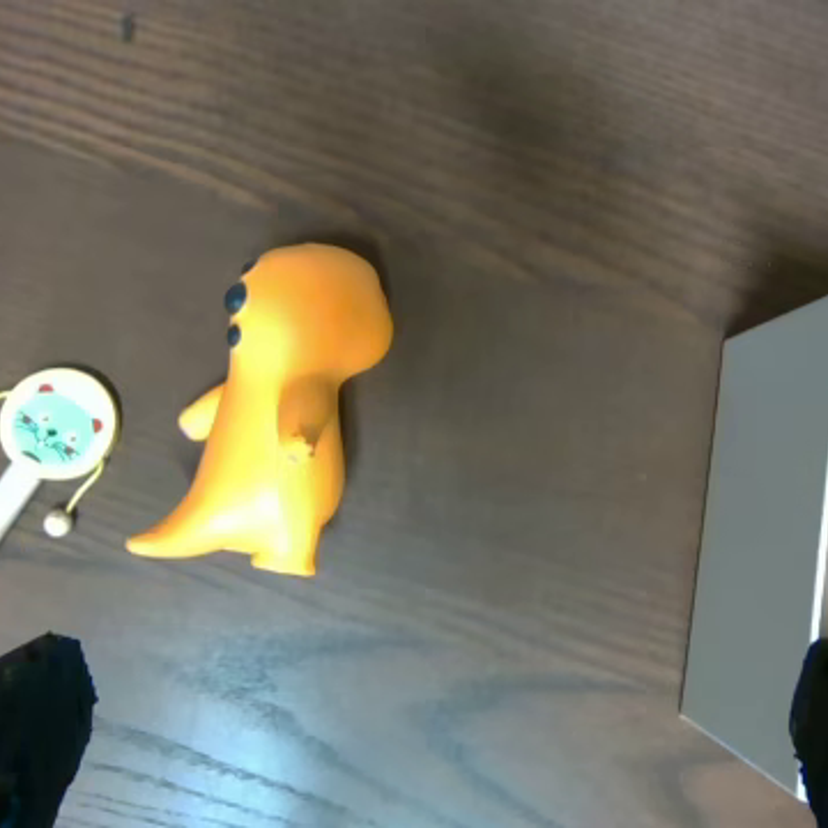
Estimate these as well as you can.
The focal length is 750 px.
Relative to the small white rattle toy at (60, 412), is a leftward gripper move in the camera view a move toward or away from it? Answer: Toward.
When the small white rattle toy at (60, 412) is spotted after the orange toy at (311, 332) during a straight side-to-side glance across the photo, toward which side, right or left, is the glance moving? Answer: Left.
